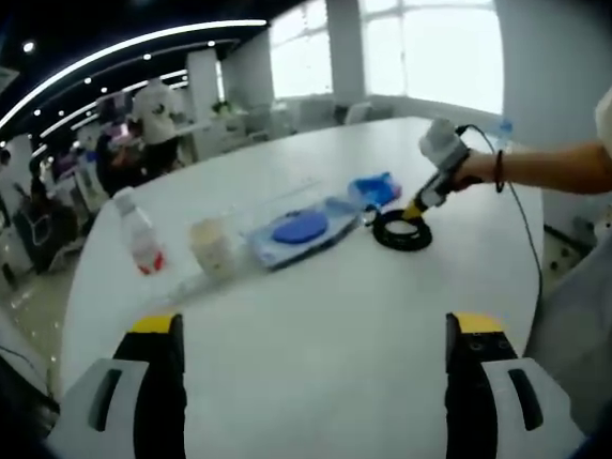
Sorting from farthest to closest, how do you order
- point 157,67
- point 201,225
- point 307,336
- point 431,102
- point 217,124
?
point 157,67, point 217,124, point 431,102, point 201,225, point 307,336

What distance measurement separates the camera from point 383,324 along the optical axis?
241 millimetres

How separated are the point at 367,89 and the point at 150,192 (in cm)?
269.3

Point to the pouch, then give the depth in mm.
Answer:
(299,231), 391 mm

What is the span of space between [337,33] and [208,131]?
2.221m

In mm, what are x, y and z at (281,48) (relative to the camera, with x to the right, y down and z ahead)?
(-467, -3246, 3129)

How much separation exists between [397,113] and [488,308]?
2636 millimetres

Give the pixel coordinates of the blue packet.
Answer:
[377,187]

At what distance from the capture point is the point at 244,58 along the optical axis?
13.435 feet

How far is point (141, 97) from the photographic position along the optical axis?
1.605 meters

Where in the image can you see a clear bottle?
(138, 231)

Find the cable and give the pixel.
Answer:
[384, 234]

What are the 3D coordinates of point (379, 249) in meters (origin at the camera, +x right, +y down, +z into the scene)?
(0.118, 0.033, 0.352)

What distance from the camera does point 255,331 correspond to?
250 millimetres

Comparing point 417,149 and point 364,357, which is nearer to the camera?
point 364,357

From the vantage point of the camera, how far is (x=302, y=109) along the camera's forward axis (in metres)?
2.277

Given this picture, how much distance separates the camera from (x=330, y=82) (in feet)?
9.120

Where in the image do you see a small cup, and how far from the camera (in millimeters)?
(213, 248), 284 millimeters

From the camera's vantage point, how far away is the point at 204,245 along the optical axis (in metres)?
0.274

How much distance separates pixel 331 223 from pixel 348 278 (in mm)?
135

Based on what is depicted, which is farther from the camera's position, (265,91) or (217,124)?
(265,91)

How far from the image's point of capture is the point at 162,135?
76.12 inches
